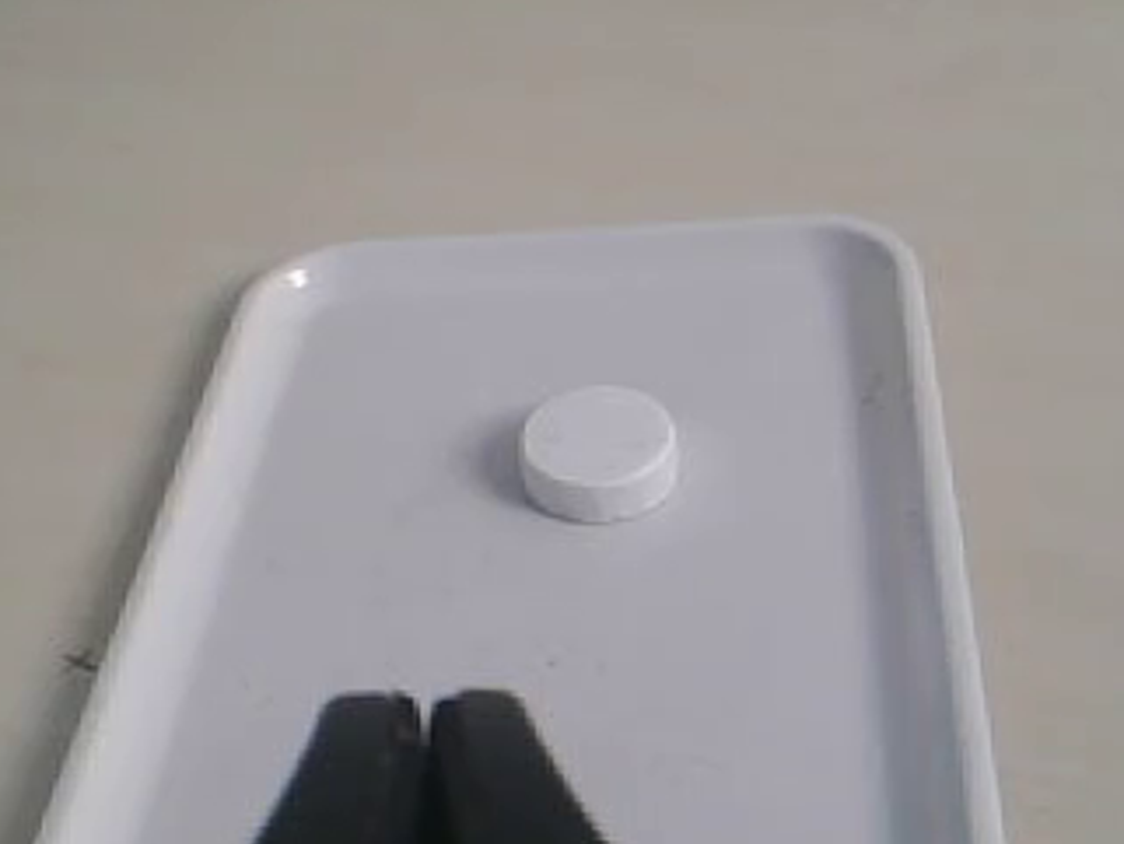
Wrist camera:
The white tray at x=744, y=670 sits 15 inches from the camera.
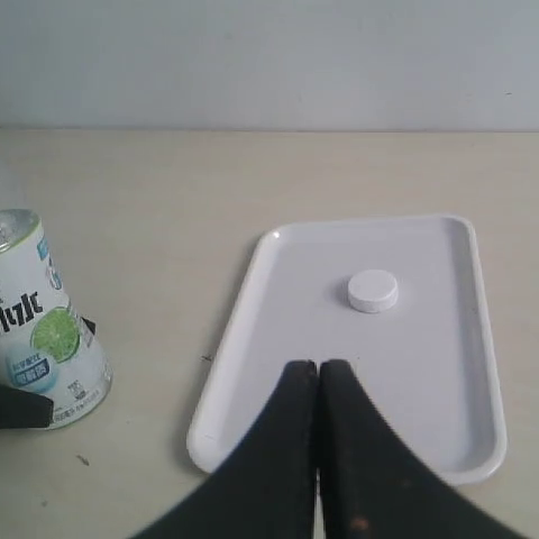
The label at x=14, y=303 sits 13 inches from the camera.
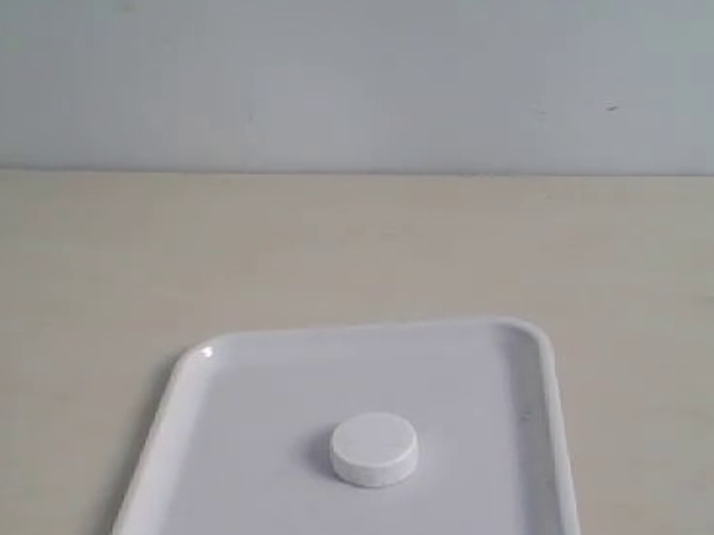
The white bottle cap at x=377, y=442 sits 17 inches from the camera.
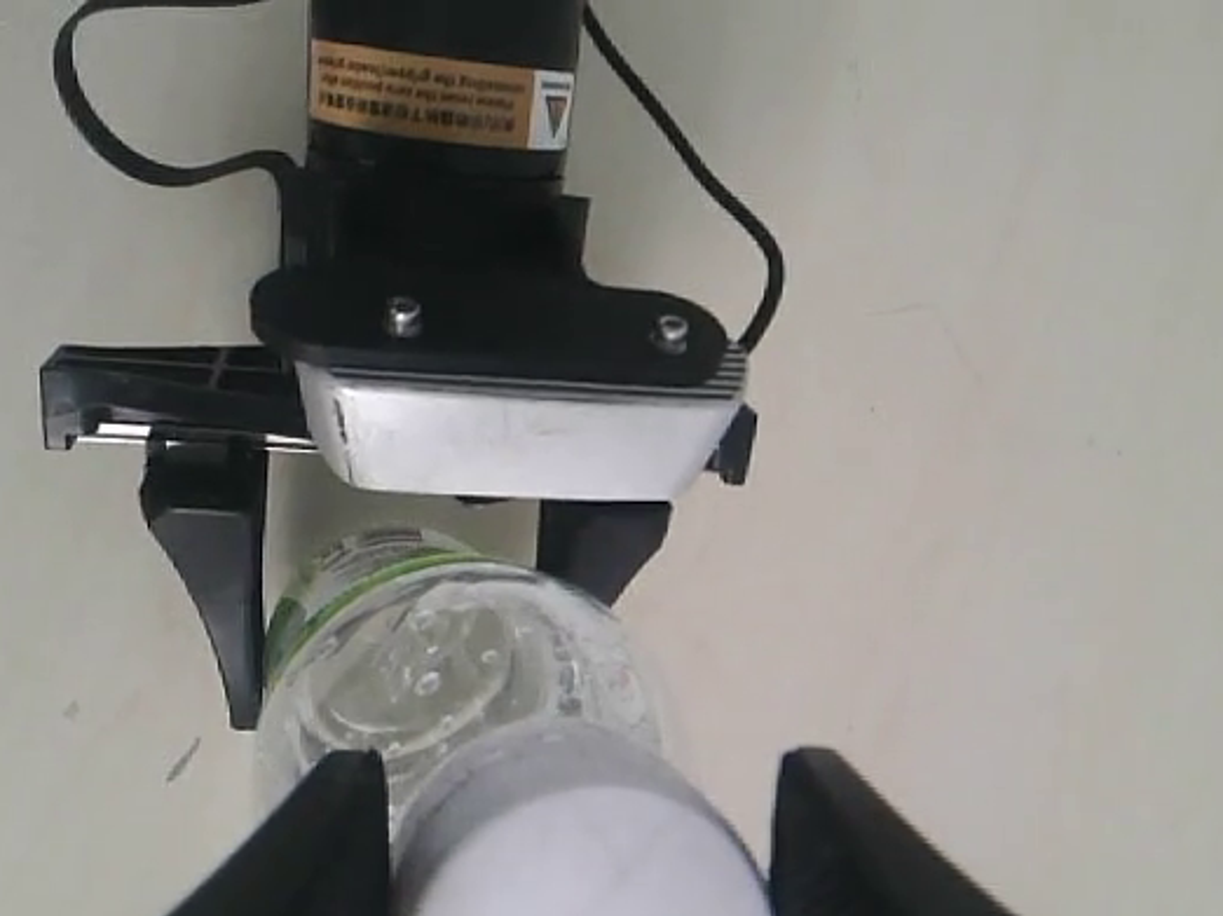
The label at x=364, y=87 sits 9 inches from the camera.
